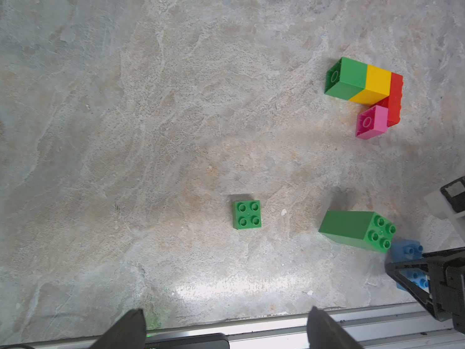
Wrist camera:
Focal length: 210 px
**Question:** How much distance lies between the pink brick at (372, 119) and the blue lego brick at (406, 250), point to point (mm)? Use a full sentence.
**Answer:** Measured point to point, the pink brick at (372, 119) and the blue lego brick at (406, 250) are 182 mm apart.

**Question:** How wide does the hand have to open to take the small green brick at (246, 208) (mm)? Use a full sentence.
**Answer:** The real width of the small green brick at (246, 208) is roughly 34 mm.

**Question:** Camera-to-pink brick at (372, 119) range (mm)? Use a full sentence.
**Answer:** Along the camera's viewing axis, the pink brick at (372, 119) is 287 mm out.

